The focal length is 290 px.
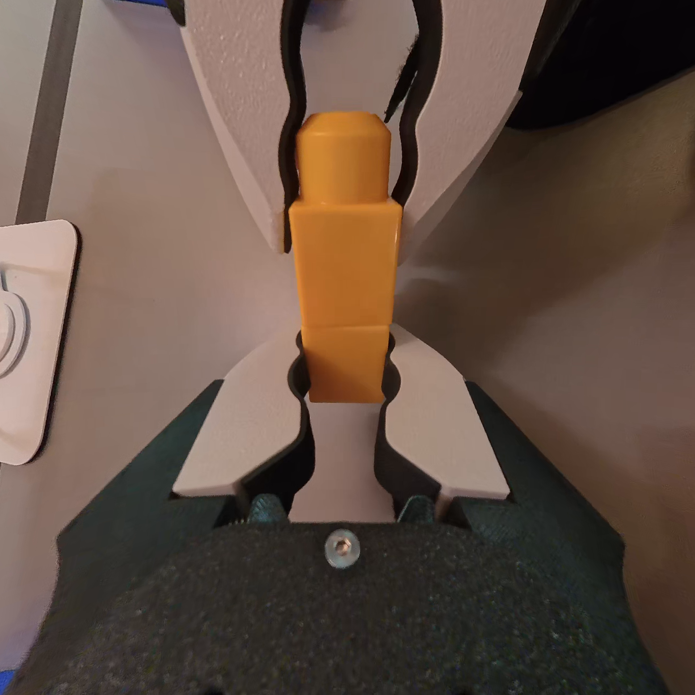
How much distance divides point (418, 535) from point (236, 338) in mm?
192

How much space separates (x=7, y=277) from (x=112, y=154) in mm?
163

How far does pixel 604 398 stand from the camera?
0.147 meters

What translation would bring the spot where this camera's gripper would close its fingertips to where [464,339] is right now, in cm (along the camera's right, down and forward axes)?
(7.0, 0.5, 2.6)

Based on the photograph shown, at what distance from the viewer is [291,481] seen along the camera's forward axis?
72mm

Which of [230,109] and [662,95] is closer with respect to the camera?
[230,109]

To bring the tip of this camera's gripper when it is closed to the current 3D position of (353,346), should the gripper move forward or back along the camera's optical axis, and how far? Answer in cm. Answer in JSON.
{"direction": "back", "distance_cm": 3.7}

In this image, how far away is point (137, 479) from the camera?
6.2cm

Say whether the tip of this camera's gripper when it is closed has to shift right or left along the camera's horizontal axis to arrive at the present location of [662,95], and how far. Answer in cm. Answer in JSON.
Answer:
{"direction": "right", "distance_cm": 16.9}

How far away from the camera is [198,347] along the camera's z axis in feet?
0.728

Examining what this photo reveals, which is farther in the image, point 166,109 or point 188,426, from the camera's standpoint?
point 166,109

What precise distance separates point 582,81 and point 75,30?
0.495m

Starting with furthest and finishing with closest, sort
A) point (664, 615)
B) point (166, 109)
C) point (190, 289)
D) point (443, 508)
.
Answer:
point (166, 109), point (190, 289), point (664, 615), point (443, 508)

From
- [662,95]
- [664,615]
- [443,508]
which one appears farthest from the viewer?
[662,95]

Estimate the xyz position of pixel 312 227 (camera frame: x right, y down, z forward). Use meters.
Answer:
(-0.010, -0.034, 0.083)

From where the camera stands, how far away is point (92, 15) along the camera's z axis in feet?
1.022

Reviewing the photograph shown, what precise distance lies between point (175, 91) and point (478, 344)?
337 millimetres

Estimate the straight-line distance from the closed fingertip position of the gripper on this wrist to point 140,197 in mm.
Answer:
248

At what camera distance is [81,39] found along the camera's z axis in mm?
312

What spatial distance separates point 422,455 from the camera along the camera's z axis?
0.069 metres

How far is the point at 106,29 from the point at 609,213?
1.606ft

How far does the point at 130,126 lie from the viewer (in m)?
0.273

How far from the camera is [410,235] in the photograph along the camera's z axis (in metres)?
0.094

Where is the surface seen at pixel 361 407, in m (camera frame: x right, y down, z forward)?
(0.009, 0.037, 0.182)

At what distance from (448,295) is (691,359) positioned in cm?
11.6

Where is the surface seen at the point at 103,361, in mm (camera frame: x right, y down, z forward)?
(-207, 12, 247)
